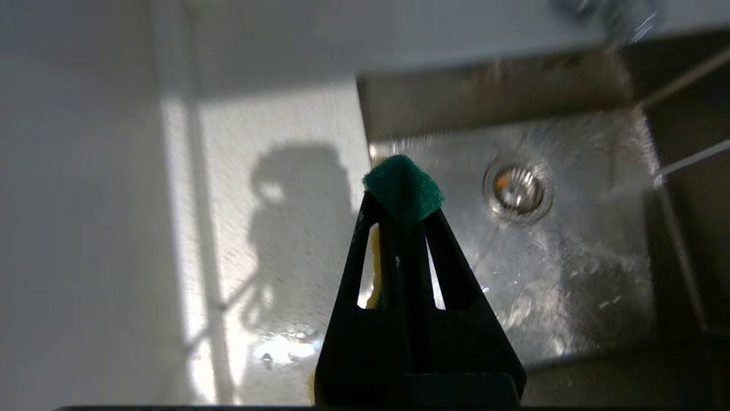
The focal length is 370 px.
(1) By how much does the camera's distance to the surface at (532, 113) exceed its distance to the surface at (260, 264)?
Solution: 10.2 inches
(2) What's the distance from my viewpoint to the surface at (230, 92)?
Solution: 13.5 inches
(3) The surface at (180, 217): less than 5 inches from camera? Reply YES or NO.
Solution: NO
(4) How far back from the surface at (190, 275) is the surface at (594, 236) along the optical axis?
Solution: 12.8 inches
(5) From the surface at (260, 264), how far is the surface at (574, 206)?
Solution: 21.0 inches
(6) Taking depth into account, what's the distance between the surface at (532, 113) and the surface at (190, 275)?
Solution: 21.5 inches
